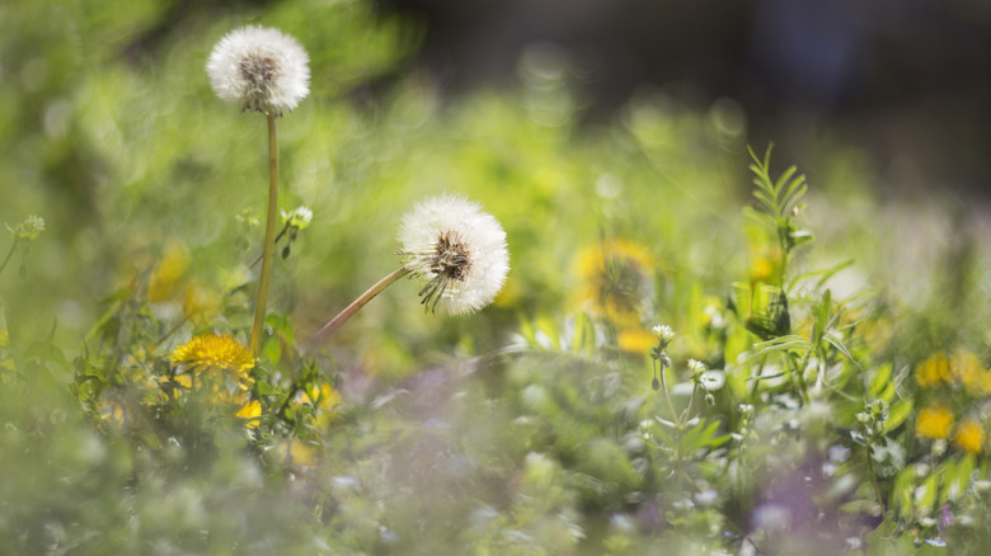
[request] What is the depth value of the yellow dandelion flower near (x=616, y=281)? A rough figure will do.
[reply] The yellow dandelion flower near (x=616, y=281) lies at roughly 45 cm from the camera.
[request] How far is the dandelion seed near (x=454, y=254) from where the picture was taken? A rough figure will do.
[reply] The distance between the lens and the dandelion seed near (x=454, y=254) is 31 cm.
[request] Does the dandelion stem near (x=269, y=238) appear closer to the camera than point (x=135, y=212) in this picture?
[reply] Yes.
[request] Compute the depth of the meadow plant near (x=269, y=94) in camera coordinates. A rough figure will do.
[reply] Relative to the camera, the meadow plant near (x=269, y=94) sits at a depth of 31 cm.
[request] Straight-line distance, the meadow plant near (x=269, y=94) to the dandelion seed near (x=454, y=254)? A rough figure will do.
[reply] Measured in 3D, the distance from the meadow plant near (x=269, y=94) to the dandelion seed near (x=454, y=254) is 8 cm.
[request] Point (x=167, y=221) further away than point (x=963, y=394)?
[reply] Yes.
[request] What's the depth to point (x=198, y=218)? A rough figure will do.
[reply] The depth of point (x=198, y=218) is 51 cm.
